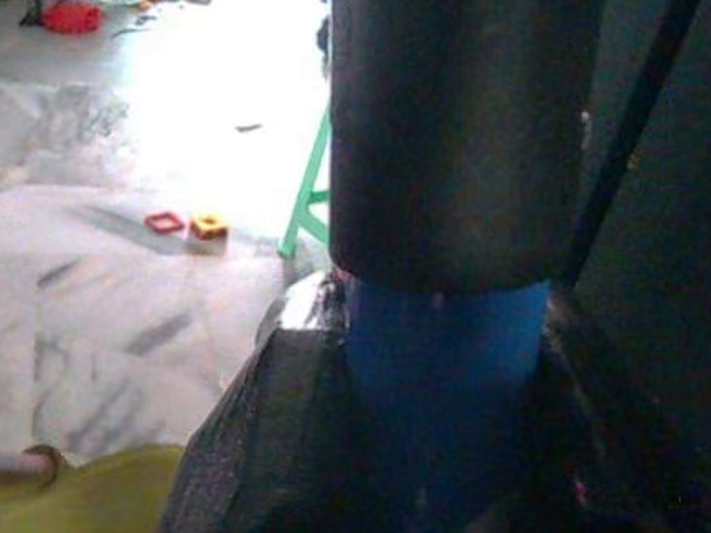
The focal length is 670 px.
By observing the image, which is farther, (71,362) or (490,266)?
(71,362)

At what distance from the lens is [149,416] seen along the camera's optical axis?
1.077 m

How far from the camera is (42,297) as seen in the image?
127.3 cm

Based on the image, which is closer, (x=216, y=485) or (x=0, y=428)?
(x=216, y=485)

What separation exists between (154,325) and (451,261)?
4.138 ft

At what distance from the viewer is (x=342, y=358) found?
70mm

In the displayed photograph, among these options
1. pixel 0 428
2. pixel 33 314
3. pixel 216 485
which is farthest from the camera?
pixel 33 314

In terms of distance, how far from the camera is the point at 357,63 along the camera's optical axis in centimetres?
6.0

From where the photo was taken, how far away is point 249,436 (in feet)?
0.197

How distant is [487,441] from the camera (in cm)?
6.9

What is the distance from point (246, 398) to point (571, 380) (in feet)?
0.105

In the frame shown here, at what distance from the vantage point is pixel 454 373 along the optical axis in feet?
0.213

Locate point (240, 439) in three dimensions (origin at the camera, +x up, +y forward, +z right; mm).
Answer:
(-16, 61, -10)

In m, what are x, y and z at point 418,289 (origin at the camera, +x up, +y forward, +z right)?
(-0.002, 0.061, 0.006)

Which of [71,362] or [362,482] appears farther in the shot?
[71,362]

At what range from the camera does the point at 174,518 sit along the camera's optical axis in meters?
0.062

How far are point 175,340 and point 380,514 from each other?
1208mm

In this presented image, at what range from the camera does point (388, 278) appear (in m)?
0.062

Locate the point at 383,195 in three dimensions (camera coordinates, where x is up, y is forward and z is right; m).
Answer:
(0.006, 0.061, 0.002)

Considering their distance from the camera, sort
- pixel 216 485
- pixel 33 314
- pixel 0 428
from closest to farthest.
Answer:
pixel 216 485
pixel 0 428
pixel 33 314

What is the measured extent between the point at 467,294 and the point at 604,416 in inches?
0.69
